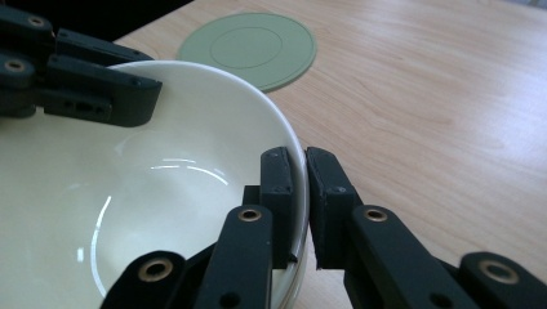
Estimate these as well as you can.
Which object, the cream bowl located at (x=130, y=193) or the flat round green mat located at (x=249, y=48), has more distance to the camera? flat round green mat
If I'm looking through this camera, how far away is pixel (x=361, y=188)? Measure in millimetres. 210
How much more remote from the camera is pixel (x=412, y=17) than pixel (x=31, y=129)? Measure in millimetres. 247
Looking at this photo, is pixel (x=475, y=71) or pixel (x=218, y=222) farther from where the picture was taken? pixel (x=475, y=71)
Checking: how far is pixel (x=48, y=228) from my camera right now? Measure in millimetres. 110
